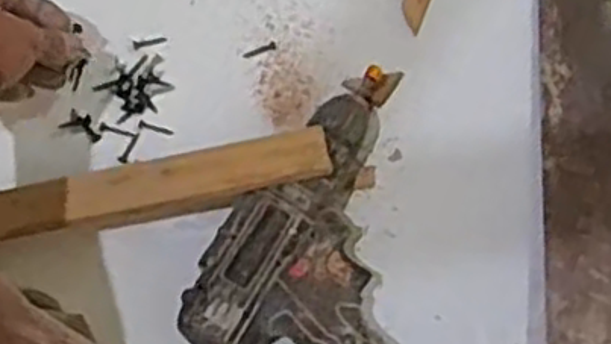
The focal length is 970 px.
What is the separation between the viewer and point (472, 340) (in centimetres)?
60.2

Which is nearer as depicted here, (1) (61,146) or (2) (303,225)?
(2) (303,225)

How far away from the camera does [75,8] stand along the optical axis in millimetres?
677

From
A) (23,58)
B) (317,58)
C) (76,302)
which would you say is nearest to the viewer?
(23,58)

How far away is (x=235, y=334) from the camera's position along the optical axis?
56.1 centimetres

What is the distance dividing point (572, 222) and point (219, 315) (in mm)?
231

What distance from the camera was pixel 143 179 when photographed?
593 millimetres

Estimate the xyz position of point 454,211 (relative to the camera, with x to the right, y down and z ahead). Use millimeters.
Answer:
(95, 25, 628)

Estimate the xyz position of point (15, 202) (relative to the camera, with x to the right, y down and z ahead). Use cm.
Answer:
(-17.9, 1.9, 59.1)

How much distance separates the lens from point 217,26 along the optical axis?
673 millimetres

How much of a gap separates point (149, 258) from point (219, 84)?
12.8 cm

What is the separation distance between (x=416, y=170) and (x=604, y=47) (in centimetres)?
15.4

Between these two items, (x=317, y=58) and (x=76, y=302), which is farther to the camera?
(x=317, y=58)

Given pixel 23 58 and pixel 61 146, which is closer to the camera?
pixel 23 58

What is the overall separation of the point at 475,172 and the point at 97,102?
0.256 meters

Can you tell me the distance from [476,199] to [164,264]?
0.205m

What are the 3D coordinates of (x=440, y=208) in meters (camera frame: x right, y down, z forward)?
(0.087, 0.023, 0.629)

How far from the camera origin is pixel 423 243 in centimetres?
62.2

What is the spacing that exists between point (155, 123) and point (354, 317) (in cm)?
19.4

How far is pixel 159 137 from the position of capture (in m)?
0.646

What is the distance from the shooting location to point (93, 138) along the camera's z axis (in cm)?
64.3

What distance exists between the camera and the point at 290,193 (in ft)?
1.901

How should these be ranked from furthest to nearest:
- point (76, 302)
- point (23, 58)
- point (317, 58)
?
point (317, 58)
point (76, 302)
point (23, 58)
